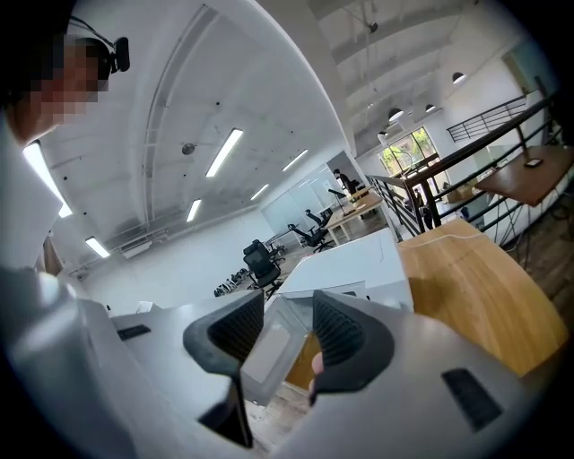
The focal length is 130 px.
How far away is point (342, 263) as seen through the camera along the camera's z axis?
434mm

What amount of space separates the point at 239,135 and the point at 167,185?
8.220ft

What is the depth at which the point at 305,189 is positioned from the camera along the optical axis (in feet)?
18.510

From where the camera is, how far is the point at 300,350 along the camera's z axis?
0.432 meters

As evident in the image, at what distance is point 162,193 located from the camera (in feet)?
9.348

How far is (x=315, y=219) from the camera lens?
453.7 cm

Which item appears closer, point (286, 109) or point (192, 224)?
point (286, 109)

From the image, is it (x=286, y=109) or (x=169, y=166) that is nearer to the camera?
(x=169, y=166)

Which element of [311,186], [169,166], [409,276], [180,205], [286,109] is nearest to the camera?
[409,276]

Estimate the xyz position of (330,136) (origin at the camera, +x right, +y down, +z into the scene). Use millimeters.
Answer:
(1667, -3500, 4527)

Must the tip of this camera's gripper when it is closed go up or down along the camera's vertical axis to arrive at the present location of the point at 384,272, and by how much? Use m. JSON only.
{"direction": "down", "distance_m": 0.056}

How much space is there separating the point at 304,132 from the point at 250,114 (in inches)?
98.87

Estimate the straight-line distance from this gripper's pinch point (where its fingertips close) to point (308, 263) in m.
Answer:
0.519

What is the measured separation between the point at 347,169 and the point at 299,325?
18.098ft

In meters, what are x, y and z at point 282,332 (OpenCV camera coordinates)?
(-0.016, 0.395, 0.435)

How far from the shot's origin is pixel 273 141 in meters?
3.948

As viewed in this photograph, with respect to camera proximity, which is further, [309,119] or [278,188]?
[278,188]

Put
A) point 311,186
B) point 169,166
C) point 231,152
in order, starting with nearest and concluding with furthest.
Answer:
point 169,166 < point 231,152 < point 311,186

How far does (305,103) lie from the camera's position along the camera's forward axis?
2801 millimetres

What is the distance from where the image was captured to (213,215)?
5034 mm

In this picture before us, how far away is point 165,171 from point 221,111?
1.839 meters

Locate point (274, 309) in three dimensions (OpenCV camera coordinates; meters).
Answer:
(-0.045, 0.302, 0.449)

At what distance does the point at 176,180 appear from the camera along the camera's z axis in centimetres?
285.0

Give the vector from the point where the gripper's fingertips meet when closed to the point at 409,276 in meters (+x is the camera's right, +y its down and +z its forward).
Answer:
(0.531, 0.159, 0.339)

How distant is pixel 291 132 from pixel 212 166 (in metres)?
3.081

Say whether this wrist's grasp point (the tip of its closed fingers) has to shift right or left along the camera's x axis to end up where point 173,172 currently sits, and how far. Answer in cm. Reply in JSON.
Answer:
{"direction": "left", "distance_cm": 271.6}

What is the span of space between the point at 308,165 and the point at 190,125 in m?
4.412
